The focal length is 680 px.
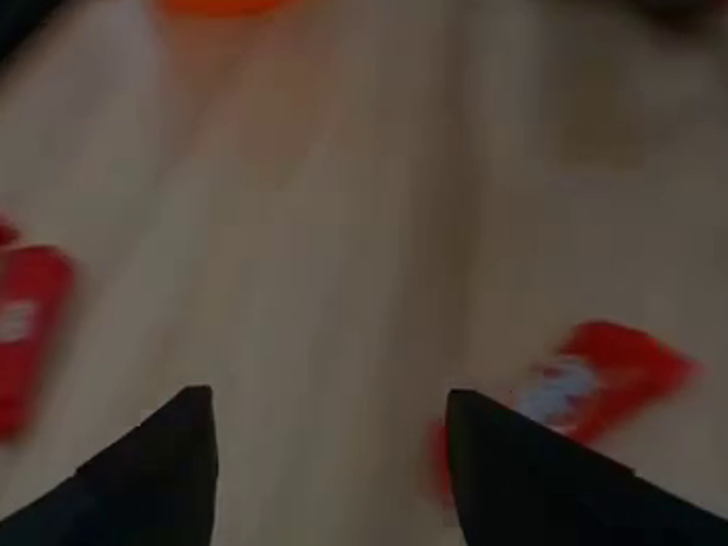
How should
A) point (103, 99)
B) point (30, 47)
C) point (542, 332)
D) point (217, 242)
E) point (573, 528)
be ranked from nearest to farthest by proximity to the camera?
point (573, 528)
point (542, 332)
point (217, 242)
point (103, 99)
point (30, 47)

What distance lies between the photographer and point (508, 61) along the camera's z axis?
1.243ft

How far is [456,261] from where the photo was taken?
280 millimetres

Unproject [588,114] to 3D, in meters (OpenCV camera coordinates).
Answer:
(0.107, -0.076, 0.348)

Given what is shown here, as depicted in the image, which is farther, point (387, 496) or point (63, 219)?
point (63, 219)

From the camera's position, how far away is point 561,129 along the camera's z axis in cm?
34.0

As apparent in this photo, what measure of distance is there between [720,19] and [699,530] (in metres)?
0.412

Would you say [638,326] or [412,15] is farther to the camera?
[412,15]

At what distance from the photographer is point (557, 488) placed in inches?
2.95

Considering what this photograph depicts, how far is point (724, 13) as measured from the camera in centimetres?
41.3

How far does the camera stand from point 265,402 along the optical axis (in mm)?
233

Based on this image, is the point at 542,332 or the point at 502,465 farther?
the point at 542,332

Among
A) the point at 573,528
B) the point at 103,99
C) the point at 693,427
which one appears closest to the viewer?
the point at 573,528

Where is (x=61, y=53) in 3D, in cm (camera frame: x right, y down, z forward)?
(-17.8, -13.0, 38.7)

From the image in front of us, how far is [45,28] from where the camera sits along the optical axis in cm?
40.5

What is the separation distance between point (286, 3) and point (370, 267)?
0.226 metres

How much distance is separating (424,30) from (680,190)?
0.170 meters

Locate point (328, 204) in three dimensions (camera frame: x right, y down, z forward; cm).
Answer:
(-1.7, -3.0, 30.1)

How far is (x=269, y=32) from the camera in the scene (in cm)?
40.1

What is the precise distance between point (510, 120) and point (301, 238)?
0.127 meters

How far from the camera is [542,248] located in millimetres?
286

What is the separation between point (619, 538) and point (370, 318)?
19.6cm

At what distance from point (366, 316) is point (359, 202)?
0.064 m
